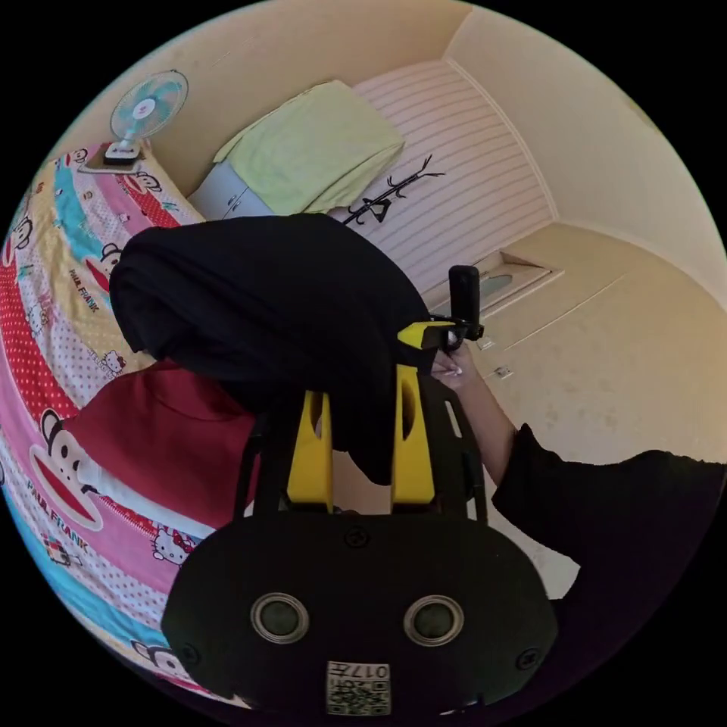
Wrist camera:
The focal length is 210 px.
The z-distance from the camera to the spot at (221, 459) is 31.6 centimeters.
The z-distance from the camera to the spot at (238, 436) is 35.8 centimeters.
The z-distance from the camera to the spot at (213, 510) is 27.6 centimeters.
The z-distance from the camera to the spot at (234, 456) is 33.7 centimeters.
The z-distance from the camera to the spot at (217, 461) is 30.9 centimeters.
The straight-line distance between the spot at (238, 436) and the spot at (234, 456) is 3.9 centimeters.
